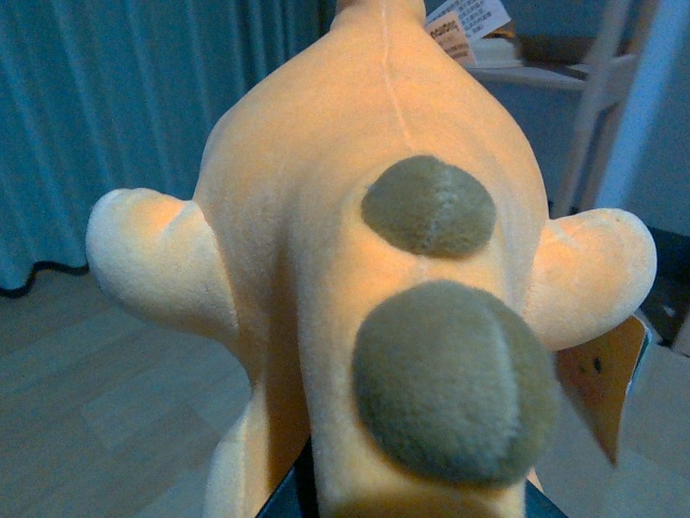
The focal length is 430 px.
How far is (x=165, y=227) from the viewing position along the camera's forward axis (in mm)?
115

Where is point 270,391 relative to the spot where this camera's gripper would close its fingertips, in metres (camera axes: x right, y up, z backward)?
(-0.027, -0.010, -0.010)

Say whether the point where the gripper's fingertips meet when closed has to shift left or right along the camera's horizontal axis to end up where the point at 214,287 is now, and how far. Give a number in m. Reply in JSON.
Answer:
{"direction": "left", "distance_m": 0.042}

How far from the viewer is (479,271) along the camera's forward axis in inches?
2.46

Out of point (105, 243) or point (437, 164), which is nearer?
point (437, 164)

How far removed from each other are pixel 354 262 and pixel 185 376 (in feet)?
2.989

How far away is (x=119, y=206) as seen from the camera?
4.65 inches

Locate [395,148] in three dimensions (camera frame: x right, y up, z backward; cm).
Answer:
(0.9, 2.2, -8.1)

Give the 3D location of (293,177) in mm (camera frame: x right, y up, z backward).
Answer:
(-11, 19, -93)

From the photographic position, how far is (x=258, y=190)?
0.330 ft

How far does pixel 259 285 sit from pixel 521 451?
0.070 m

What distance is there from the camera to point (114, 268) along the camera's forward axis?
0.113 metres

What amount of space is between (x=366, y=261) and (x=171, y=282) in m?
0.068

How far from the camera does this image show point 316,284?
6.7 centimetres

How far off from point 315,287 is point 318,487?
0.029 metres

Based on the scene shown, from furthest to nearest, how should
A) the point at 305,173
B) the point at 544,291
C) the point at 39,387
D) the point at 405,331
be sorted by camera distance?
the point at 39,387 > the point at 544,291 > the point at 305,173 > the point at 405,331

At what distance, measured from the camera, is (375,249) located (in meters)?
0.062

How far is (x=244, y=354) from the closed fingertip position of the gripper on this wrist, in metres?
0.039

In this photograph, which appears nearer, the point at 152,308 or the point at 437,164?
the point at 437,164

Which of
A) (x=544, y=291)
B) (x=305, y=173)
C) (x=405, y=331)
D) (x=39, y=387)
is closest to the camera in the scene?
(x=405, y=331)

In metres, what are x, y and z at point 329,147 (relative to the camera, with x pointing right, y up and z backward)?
(-0.003, 0.024, -0.090)

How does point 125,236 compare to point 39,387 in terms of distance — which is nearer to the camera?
point 125,236

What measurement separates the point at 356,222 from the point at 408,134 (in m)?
0.031

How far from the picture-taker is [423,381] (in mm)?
50

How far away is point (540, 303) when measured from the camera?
12.1 cm

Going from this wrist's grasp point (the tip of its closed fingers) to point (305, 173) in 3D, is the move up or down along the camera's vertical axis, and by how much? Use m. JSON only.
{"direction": "up", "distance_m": 0.041}
